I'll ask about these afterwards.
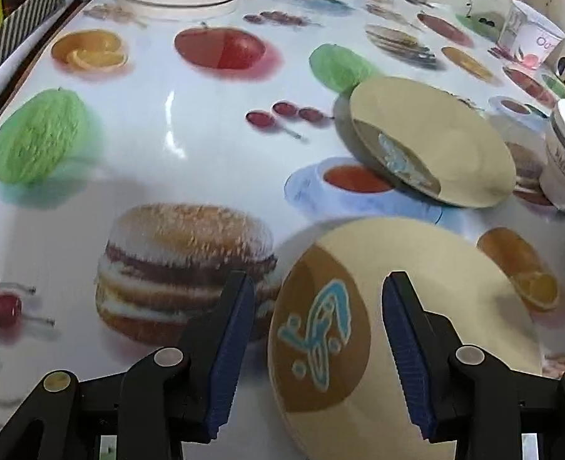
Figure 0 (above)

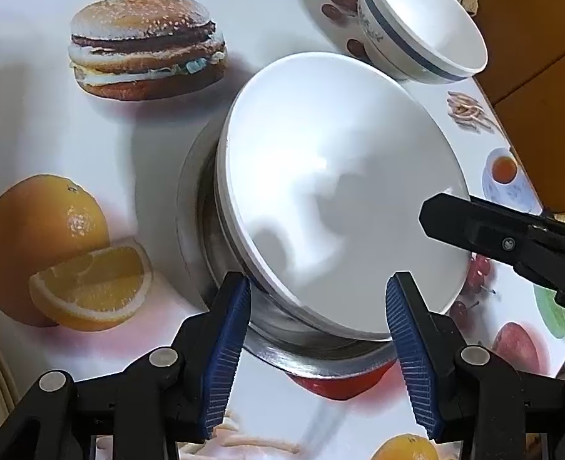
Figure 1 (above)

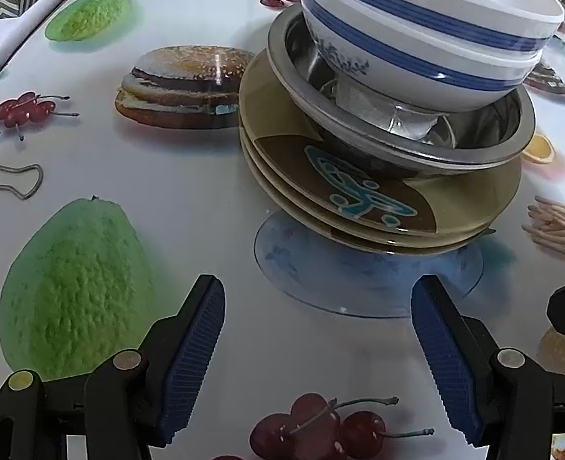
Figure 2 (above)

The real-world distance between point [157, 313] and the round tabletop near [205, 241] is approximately 4 cm.
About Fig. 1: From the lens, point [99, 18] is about 18 cm away.
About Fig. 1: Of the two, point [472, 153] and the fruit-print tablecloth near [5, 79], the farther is point [472, 153].
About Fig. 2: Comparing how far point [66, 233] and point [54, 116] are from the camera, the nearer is point [66, 233].
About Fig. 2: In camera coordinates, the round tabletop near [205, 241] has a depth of 17 cm.
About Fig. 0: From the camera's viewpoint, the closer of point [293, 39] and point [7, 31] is point [7, 31].
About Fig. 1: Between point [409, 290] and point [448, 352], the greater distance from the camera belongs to point [409, 290].
